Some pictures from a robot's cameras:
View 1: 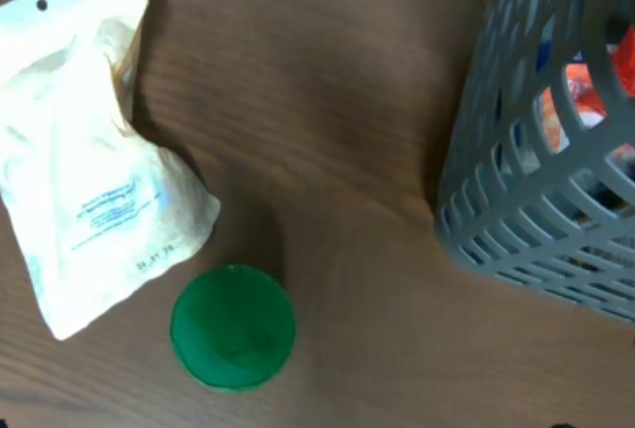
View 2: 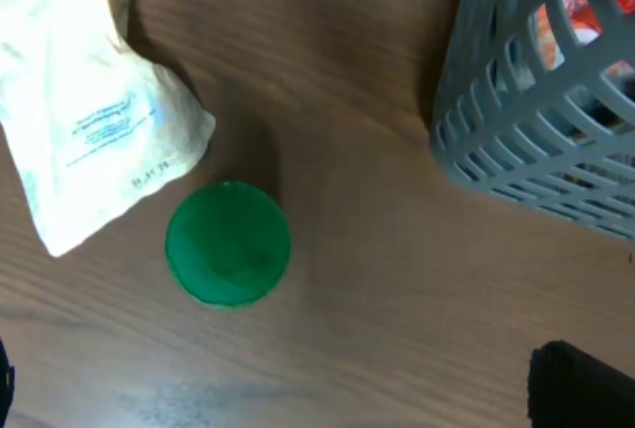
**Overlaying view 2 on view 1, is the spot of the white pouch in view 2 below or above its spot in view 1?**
above

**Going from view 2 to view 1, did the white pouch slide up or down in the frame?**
down

